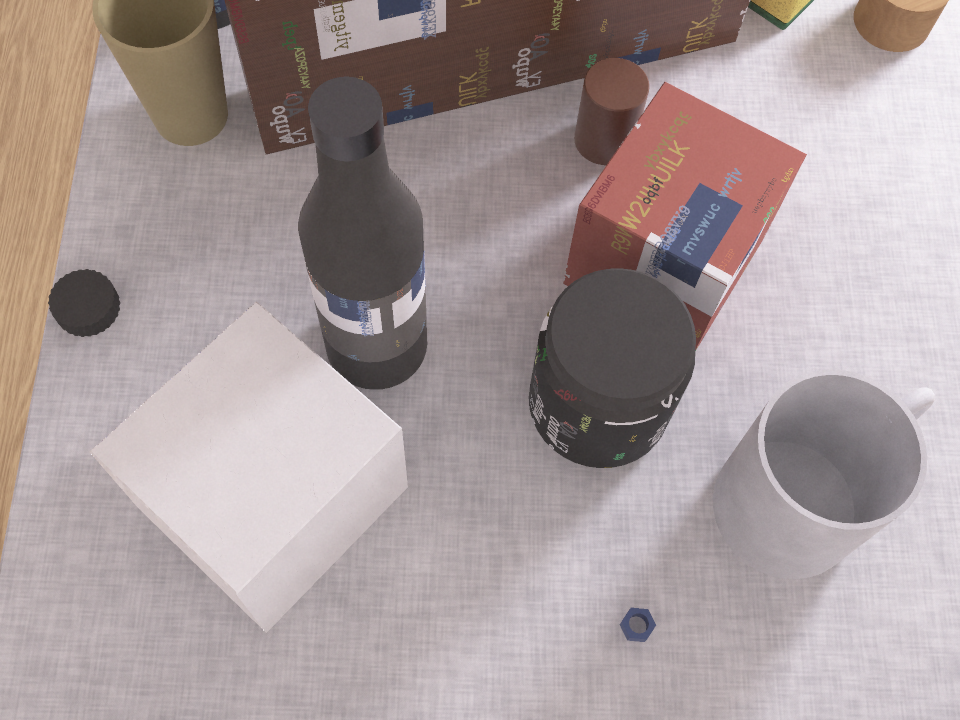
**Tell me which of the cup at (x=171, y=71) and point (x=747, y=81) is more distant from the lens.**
Point (x=747, y=81) lies farther out.

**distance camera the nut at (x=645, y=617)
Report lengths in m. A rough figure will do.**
Estimated at 0.61 m.

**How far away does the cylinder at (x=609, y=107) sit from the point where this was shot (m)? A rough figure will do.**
The camera is 0.68 m from the cylinder at (x=609, y=107).

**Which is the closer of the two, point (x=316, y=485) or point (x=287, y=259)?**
Going with point (x=316, y=485).

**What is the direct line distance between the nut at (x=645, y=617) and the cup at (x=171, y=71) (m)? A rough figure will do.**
Approximately 0.40 m.

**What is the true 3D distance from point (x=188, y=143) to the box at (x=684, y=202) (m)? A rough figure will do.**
~0.32 m

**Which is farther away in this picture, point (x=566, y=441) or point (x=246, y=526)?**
Probably point (x=566, y=441).

